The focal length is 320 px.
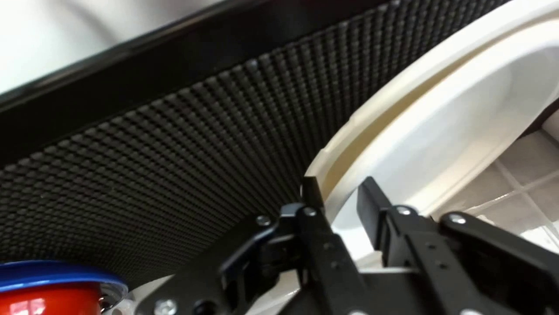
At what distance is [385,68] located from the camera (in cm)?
15.6

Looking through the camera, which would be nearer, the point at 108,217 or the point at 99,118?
the point at 99,118

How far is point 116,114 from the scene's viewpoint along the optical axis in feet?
0.379

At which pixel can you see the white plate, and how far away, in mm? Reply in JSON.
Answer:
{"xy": [454, 127], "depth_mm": 210}

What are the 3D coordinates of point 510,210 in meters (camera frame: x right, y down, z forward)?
(0.269, 0.060, 0.378)

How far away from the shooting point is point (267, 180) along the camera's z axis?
0.705 feet

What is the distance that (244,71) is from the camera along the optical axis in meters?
0.121

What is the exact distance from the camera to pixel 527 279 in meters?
0.097

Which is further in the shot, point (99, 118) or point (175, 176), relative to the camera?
point (175, 176)

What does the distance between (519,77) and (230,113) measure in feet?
0.572

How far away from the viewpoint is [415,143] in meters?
0.198

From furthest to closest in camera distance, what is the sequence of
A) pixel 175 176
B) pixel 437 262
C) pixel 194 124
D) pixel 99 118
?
pixel 175 176 → pixel 194 124 → pixel 99 118 → pixel 437 262

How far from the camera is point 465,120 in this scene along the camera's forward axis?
210 millimetres

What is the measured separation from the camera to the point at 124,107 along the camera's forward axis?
0.375 feet

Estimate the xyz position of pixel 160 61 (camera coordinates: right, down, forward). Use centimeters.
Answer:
(-3.9, -3.2, 10.4)

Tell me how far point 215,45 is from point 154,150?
0.197 feet

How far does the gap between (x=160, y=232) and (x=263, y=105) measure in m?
0.130

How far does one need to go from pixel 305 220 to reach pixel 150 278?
24.3cm

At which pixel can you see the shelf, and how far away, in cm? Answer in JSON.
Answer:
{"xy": [174, 61], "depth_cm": 10.6}
